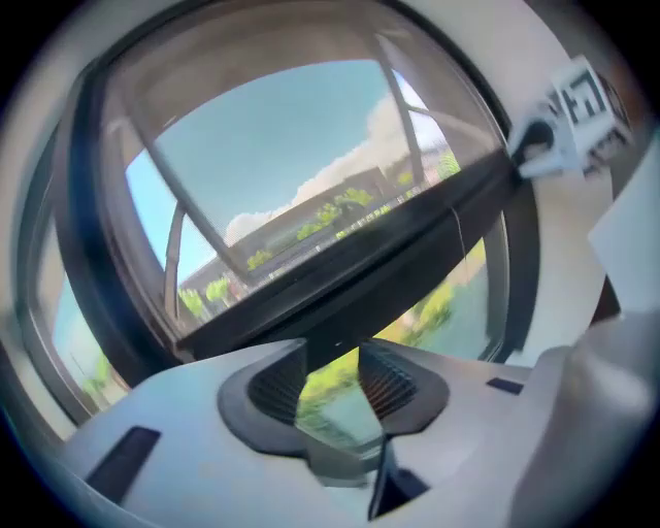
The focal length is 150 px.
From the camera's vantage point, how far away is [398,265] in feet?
0.580

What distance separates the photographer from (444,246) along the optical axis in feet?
0.629
